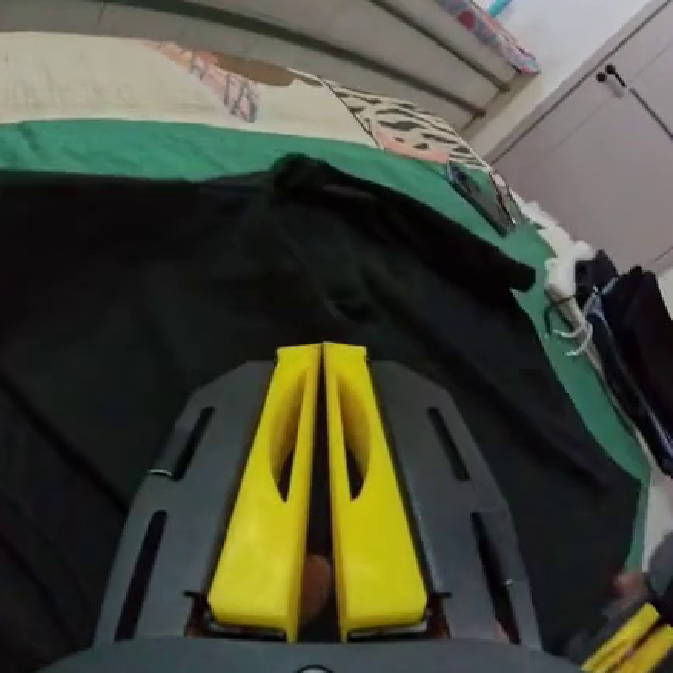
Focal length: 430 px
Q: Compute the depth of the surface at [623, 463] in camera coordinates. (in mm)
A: Depth: 707 mm.
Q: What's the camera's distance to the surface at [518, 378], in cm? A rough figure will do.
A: The surface at [518, 378] sits about 55 cm away.
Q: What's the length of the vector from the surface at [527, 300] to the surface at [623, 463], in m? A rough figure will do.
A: I get 0.37 m.
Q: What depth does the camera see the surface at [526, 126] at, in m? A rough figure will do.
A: I'd estimate 2.48 m.
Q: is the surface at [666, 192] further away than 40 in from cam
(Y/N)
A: Y
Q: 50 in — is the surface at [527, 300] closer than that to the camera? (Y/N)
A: Y
